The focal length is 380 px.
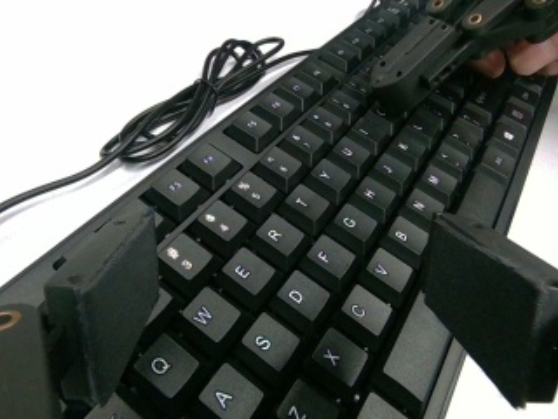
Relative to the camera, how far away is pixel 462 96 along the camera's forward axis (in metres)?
0.220

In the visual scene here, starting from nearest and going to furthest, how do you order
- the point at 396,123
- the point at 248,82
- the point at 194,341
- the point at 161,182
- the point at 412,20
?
1. the point at 194,341
2. the point at 161,182
3. the point at 396,123
4. the point at 248,82
5. the point at 412,20

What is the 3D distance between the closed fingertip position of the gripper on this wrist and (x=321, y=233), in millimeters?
36

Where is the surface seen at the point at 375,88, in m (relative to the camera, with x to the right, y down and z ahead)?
(0.045, -0.056, 0.179)

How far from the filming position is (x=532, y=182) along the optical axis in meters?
0.208

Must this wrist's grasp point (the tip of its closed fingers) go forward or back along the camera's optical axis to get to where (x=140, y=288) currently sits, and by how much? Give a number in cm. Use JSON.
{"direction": "back", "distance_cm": 3.0}

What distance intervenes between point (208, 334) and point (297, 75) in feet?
0.464

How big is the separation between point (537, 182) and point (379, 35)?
12.4cm

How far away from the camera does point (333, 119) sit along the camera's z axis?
18.0 centimetres

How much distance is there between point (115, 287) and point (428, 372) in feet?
0.320

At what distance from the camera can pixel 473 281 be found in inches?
3.05

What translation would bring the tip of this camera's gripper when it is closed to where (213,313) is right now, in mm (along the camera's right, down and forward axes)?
(-23, 24, 1)

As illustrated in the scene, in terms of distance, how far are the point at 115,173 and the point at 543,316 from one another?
6.20 inches

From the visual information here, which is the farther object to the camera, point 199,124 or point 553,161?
point 553,161

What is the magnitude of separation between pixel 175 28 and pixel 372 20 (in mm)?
129

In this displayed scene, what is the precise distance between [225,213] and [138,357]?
55mm

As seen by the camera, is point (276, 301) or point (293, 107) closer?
point (276, 301)

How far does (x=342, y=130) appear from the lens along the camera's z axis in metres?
0.182

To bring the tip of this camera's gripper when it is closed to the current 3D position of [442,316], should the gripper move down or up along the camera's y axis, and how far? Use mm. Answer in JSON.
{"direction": "down", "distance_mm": 17}

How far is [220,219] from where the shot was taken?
134mm

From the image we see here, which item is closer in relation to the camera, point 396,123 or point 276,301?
point 276,301

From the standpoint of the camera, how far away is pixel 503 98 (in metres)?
0.228

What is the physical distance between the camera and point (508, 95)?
23.1 centimetres

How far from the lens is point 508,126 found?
20.7cm

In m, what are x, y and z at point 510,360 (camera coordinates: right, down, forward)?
(0.041, 0.027, 0.070)

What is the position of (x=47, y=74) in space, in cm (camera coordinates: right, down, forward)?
(-12.5, -7.3, 19.6)

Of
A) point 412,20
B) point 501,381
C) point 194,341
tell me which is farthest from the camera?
point 412,20
